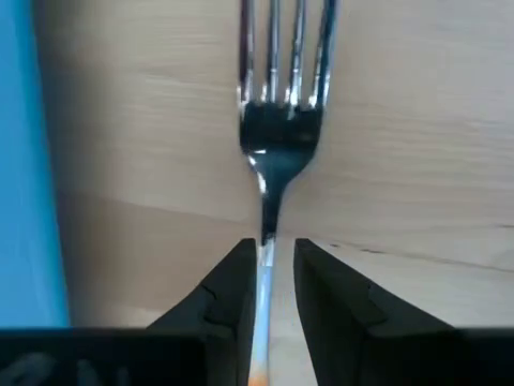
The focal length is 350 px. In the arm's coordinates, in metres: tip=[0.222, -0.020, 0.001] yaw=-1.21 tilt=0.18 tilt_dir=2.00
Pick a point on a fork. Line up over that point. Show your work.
Fork: pixel (281, 123)
Going straight down, the gripper lands at: (288, 217)
Error right in the image ≈ -0.003 m
Error up in the image ≈ 0.037 m
Image right, in the arm's axes = (cos(yaw), sin(yaw)) = (cos(-1.21), sin(-1.21)) = (0.353, -0.936)
Image up, in the arm's axes = (-sin(yaw), cos(yaw)) = (0.936, 0.353)
Move = error right × image right + error up × image up = -0.003 × (0.353, -0.936) + 0.037 × (0.936, 0.353) = (0.034, 0.016) m
Goal = tip + move = (0.222, -0.020) + (0.034, 0.016) = (0.256, -0.004) m
Length of the move = √(0.034² + 0.016²) = 0.038 m
Lined up already (within 0.02 m)? 0.038 ≥ 0.02, so no
